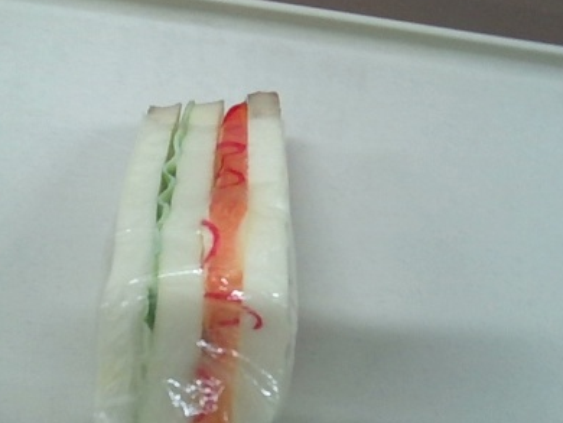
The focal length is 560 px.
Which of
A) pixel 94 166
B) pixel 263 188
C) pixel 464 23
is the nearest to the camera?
pixel 263 188

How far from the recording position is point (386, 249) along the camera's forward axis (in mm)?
240

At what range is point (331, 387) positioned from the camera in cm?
23.6

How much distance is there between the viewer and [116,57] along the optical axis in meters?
0.23

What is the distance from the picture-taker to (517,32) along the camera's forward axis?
0.25 m

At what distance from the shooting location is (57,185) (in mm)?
223

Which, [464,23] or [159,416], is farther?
[464,23]

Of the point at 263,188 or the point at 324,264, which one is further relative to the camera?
the point at 324,264

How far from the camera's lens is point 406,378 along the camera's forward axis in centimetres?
24.0

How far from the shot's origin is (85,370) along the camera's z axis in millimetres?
223

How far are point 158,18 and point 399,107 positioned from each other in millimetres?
106

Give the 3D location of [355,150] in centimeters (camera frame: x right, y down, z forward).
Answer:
(3.0, -2.5, 23.9)

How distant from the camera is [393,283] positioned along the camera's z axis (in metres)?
0.24

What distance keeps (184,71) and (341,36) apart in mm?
66

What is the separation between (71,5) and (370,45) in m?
0.12

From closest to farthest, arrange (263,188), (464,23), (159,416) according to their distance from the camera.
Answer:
(159,416)
(263,188)
(464,23)

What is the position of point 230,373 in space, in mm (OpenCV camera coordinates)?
(-12, 37, 126)

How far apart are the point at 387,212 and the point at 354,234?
1.7 cm

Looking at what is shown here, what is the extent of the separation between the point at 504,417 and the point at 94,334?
0.18 m

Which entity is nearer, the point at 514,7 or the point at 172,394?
the point at 172,394

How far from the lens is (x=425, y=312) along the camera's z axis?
24.1 centimetres

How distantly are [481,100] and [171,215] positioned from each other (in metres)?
0.16

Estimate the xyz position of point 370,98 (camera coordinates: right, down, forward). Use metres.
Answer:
(0.036, -0.046, 0.241)
